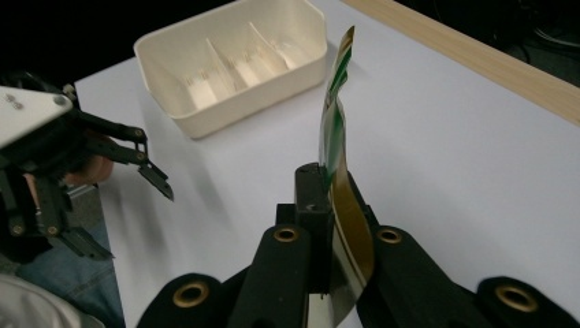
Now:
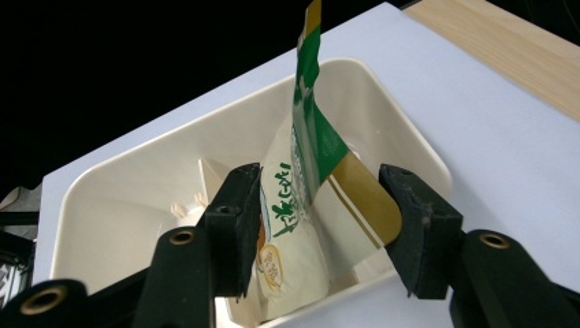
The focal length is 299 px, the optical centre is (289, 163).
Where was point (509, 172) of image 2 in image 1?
[365, 50]
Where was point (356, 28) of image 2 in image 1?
out of view
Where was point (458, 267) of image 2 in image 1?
on the gripper
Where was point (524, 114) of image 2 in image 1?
[374, 29]
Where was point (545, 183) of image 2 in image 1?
[379, 52]
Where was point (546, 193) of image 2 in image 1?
[379, 55]
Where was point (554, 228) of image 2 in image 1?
[380, 65]
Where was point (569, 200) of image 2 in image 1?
[388, 56]
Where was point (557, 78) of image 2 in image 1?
[395, 20]
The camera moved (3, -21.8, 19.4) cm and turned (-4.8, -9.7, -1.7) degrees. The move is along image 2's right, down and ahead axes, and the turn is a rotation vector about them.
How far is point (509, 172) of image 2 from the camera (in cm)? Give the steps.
Match in image 1: (365, 50)
Lens distortion: small
Without the rotation = (365, 50) rotated by (4.8, 9.7, 1.7) degrees = (430, 15)
Disparity in y = 15 - 172 = -157 px
Pixels from centre = 15 - 163 = -148 px
Depth = (focal length * move down - pixels from centre * move ahead) / disparity = (299 * (-21.8) - (-148) * 19.4) / (-157) = (-6518.2 - (-2871.2)) / (-157) = -3647 / (-157) = 23.2 cm
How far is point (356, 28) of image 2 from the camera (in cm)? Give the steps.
Match in image 1: out of view, so can't triangulate
Depth by eye ≈ 37.8 cm
